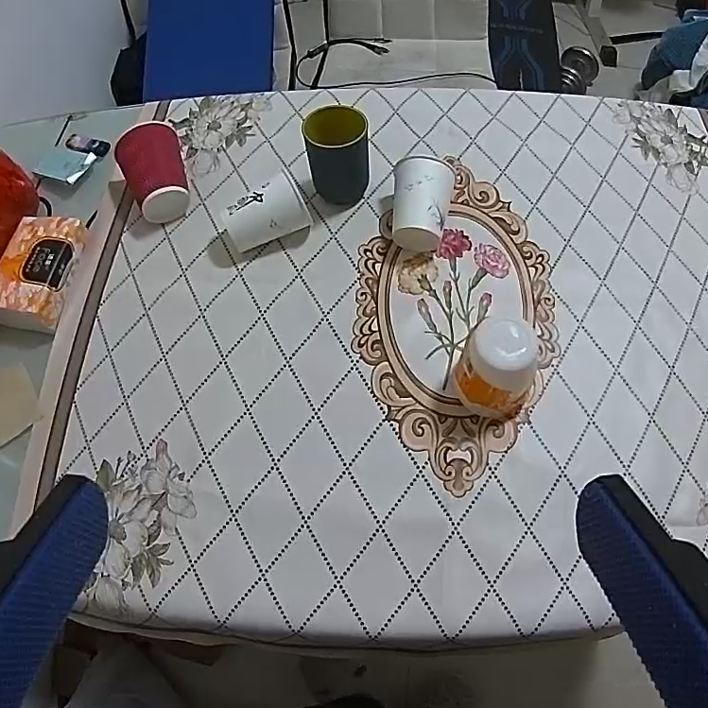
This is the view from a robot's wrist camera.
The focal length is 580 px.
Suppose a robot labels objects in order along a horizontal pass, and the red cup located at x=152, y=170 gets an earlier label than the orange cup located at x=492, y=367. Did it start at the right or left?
left

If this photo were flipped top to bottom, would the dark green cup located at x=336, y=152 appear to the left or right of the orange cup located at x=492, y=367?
left

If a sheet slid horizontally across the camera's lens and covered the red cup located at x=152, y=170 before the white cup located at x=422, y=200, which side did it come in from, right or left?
left

